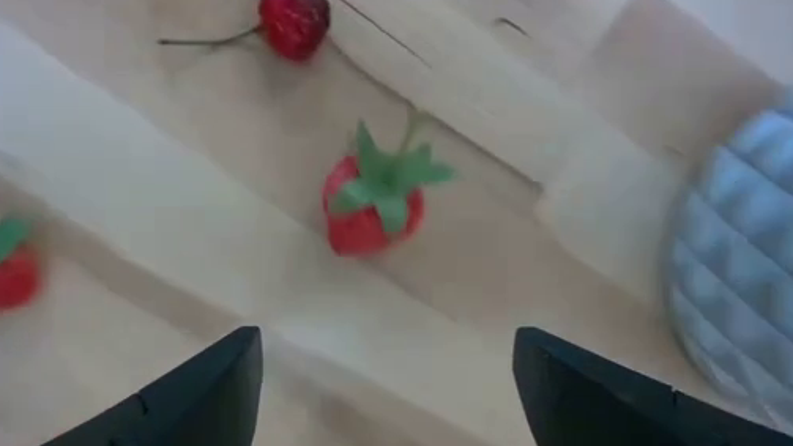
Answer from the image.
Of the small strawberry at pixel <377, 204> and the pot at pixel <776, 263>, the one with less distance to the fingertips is the small strawberry.
